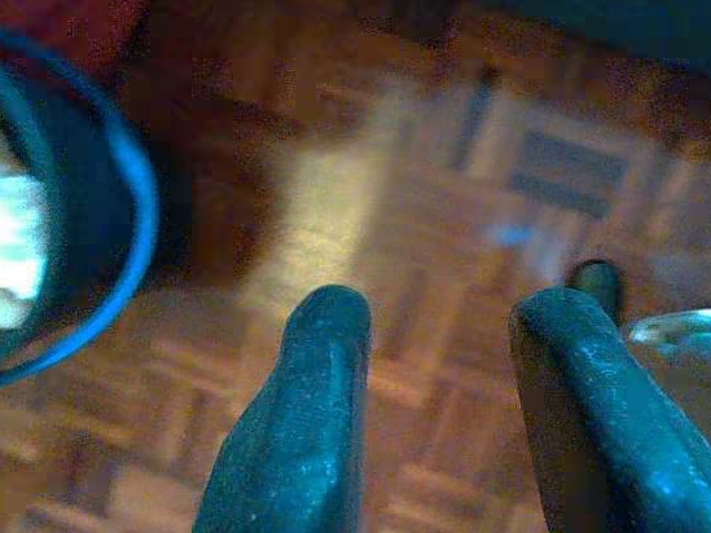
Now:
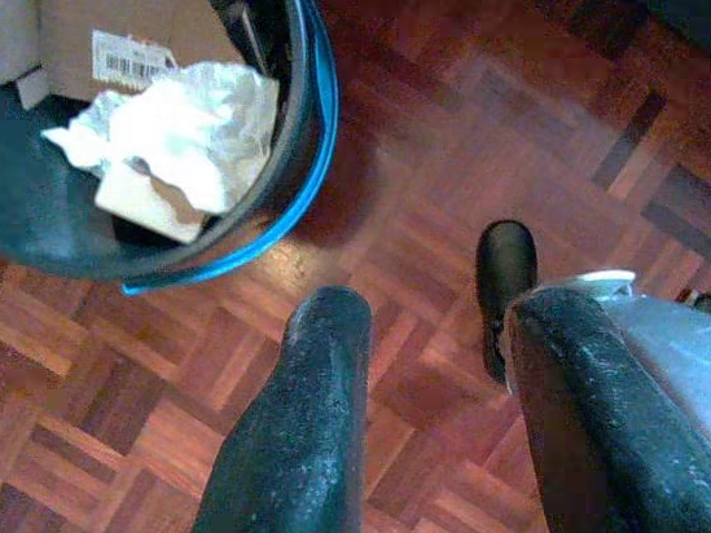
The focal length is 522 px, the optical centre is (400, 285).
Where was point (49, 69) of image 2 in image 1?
out of view
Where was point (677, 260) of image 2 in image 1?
[556, 222]
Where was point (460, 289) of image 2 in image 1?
hidden
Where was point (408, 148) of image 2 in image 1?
[269, 182]
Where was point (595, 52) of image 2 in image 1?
[417, 44]
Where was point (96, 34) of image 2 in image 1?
out of view
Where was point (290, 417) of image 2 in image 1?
on the gripper
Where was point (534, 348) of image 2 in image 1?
on the gripper
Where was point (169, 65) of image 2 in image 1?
out of view
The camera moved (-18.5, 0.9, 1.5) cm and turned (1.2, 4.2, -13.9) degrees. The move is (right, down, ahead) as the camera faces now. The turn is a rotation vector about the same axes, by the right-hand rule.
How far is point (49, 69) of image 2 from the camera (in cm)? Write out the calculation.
Same point in image 1: out of view, so can't triangulate
Depth ≈ 42.8 cm
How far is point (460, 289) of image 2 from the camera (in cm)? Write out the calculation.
Same point in image 1: hidden, so can't triangulate
Depth ≈ 64.3 cm
